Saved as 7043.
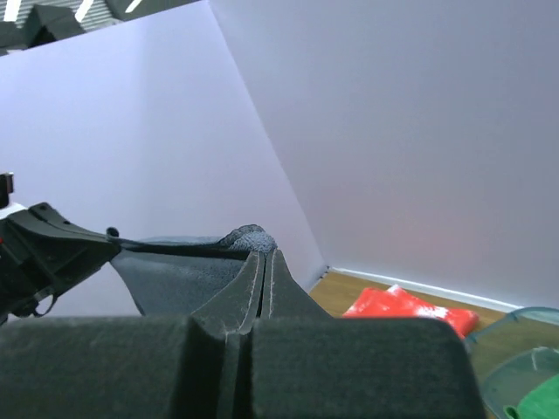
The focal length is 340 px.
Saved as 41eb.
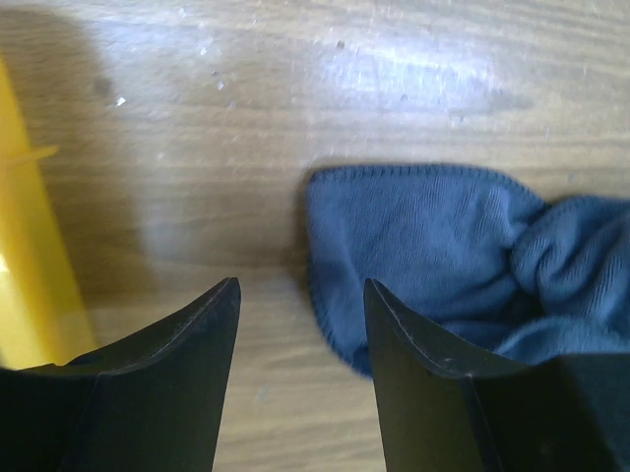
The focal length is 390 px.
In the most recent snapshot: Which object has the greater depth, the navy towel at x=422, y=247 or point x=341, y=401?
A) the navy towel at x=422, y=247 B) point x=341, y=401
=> B) point x=341, y=401
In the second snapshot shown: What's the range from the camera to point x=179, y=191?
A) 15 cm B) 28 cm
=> A) 15 cm
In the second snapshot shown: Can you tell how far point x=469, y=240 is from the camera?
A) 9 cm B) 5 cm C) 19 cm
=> C) 19 cm
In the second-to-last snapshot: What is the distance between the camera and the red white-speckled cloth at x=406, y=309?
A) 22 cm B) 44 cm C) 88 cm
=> C) 88 cm
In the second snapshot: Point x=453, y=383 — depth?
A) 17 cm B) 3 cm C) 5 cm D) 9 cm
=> C) 5 cm
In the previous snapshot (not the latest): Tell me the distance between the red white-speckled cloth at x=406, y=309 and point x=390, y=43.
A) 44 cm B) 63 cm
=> B) 63 cm
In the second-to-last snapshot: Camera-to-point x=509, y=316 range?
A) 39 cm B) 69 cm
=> B) 69 cm
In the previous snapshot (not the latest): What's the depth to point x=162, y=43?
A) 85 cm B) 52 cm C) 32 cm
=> A) 85 cm
